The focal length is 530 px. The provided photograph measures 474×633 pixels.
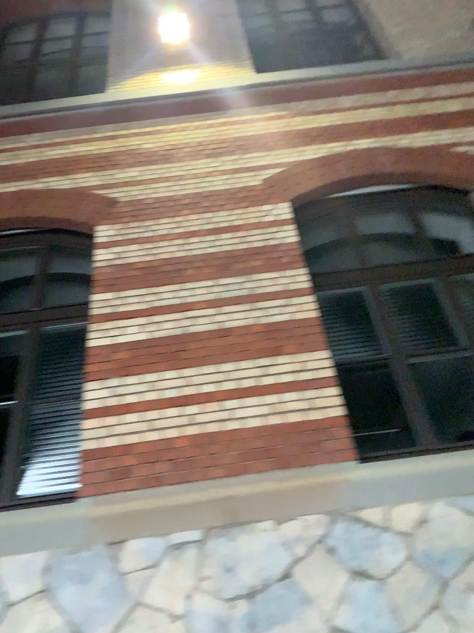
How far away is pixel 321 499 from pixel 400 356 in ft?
4.72

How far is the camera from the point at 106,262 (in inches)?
167

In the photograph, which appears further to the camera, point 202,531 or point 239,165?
point 239,165

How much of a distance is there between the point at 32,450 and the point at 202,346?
1357 mm

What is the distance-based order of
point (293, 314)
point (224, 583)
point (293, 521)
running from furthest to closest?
point (293, 314) > point (293, 521) > point (224, 583)

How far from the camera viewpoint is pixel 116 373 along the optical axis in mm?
3582

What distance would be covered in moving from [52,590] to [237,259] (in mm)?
2568

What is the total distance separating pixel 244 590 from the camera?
262 centimetres

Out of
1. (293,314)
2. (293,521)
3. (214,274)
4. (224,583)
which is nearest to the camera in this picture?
(224,583)

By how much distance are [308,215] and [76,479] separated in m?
2.94

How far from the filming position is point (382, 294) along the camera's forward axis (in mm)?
4301

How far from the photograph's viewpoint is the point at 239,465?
10.3 ft

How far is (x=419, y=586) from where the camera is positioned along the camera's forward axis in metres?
2.61

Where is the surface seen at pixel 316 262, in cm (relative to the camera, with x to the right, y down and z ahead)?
(68, -41, 444)

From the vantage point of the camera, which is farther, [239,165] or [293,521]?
[239,165]

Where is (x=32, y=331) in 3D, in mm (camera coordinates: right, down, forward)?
(-1641, 170, 4227)

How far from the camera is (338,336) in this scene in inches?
161

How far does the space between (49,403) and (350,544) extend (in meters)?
2.24

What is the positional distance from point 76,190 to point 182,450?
2.78 m

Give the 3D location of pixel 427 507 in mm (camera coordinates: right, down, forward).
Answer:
(1032, 1060, 2834)

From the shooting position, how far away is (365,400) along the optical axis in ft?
12.1

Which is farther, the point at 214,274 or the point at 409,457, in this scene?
the point at 214,274

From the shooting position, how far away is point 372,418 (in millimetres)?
3568
